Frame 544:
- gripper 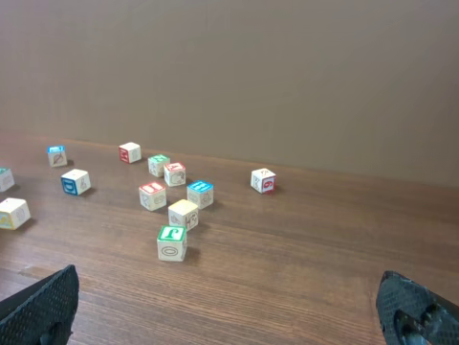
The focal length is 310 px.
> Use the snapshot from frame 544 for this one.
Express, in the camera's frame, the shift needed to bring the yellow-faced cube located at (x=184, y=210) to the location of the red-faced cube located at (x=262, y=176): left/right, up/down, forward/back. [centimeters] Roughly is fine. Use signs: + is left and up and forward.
-12, 4, 10
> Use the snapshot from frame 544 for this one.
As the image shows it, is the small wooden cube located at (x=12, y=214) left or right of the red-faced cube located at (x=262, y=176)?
left
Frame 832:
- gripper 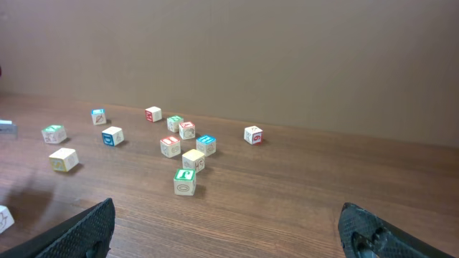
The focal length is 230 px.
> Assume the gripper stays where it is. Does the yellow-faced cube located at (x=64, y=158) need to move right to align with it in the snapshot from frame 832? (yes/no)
Yes
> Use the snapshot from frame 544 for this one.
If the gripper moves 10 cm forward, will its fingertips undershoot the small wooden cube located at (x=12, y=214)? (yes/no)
Yes
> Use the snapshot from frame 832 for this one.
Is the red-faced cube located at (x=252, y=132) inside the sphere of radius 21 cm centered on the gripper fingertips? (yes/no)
No
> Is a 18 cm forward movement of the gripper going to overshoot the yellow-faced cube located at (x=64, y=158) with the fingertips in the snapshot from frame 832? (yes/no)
No
